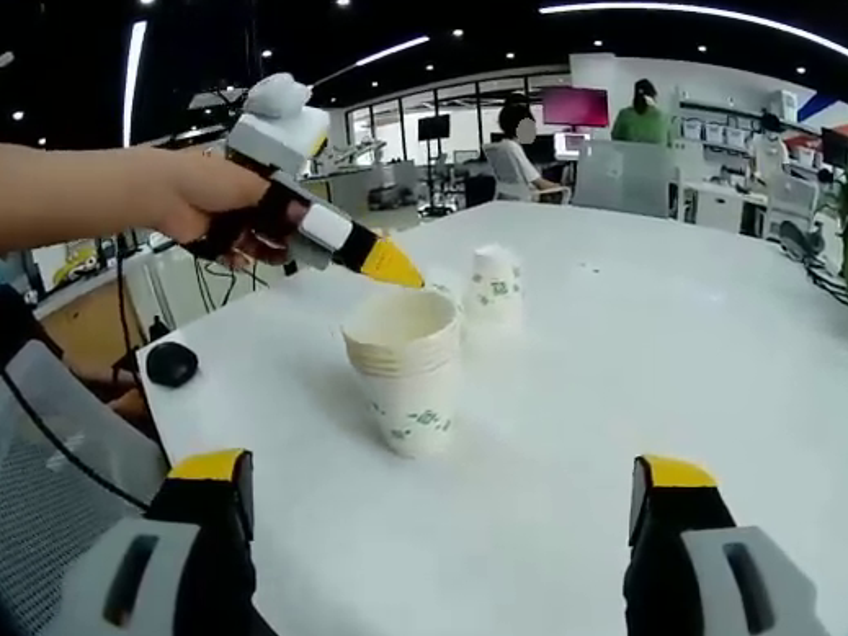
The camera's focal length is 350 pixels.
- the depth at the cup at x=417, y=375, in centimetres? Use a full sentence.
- Looking through the camera, the cup at x=417, y=375 is about 19.2 centimetres away.
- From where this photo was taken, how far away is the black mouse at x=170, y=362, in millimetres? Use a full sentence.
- The black mouse at x=170, y=362 has a depth from the camera of 326 millimetres.
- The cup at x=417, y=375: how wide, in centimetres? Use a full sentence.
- From the image, the width of the cup at x=417, y=375 is estimated at 6.2 centimetres.
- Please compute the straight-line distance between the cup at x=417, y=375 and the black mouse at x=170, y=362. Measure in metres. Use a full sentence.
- Measured in 3D, the distance from the cup at x=417, y=375 to the black mouse at x=170, y=362 is 0.349 metres.
